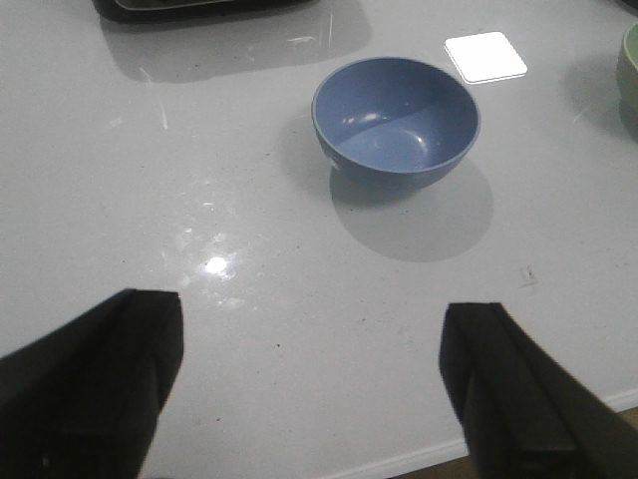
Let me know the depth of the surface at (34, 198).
16.0 inches

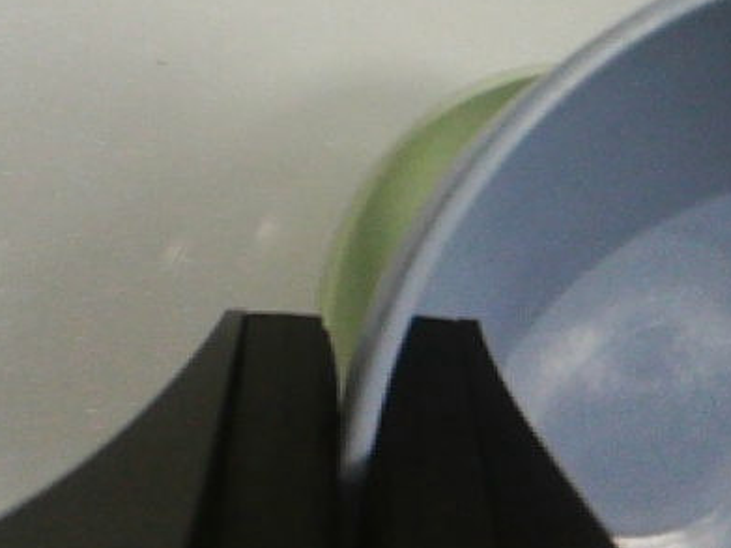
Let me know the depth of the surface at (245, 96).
10.4 inches

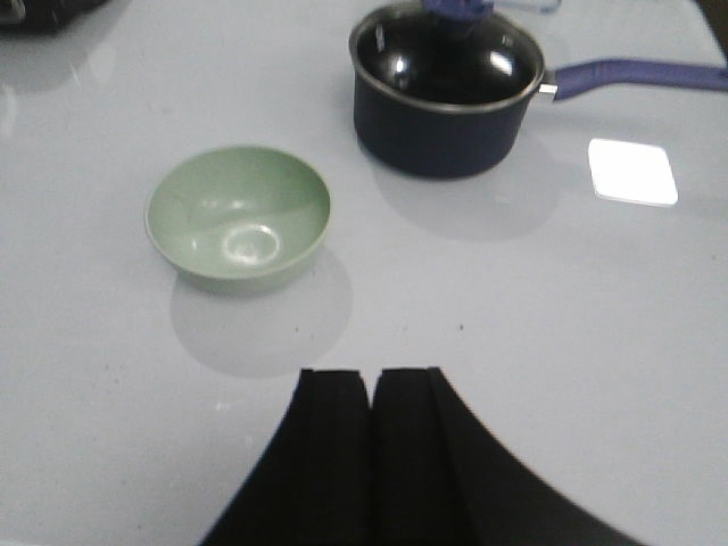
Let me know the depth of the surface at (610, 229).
19.4 inches

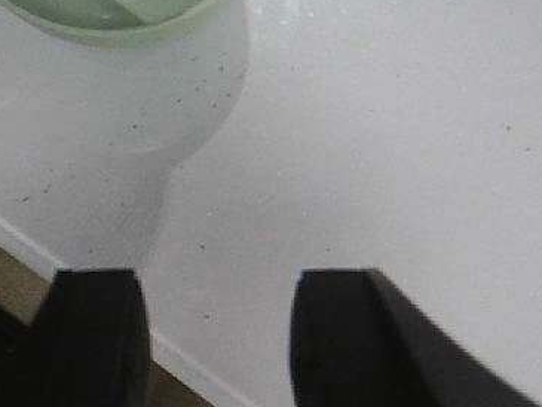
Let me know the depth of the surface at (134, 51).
13.1 inches

